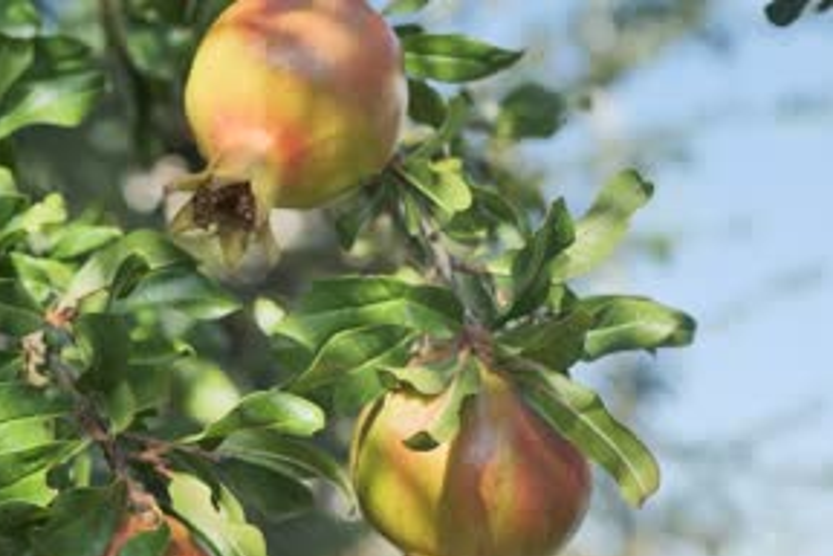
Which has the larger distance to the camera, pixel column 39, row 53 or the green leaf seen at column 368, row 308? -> Pixel column 39, row 53 is further.
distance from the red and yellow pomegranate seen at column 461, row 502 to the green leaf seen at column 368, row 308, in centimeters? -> I'd say 9.2 cm.
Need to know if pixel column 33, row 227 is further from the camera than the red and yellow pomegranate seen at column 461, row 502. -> yep
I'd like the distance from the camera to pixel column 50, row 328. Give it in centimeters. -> The depth is 102.7 cm.
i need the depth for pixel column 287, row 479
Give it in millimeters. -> 1016 mm, roughly.
